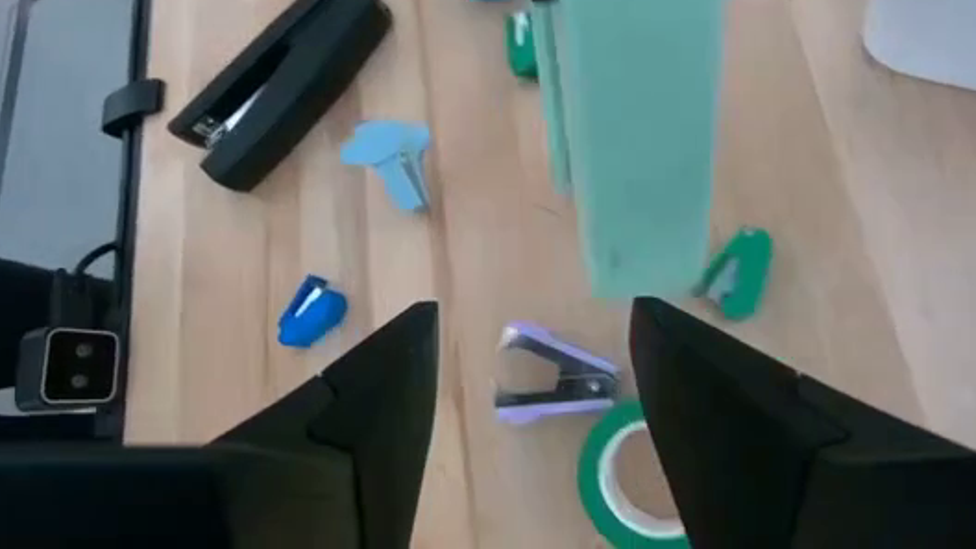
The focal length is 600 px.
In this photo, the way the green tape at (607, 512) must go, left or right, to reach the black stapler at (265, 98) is left.
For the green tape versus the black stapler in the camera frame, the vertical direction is down.
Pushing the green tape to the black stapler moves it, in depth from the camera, farther
